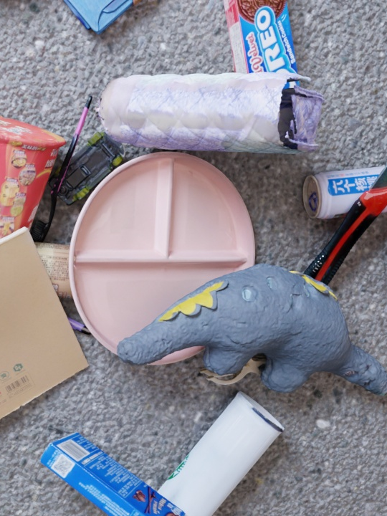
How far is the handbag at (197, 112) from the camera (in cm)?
64.2
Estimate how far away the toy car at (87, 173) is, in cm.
71.5
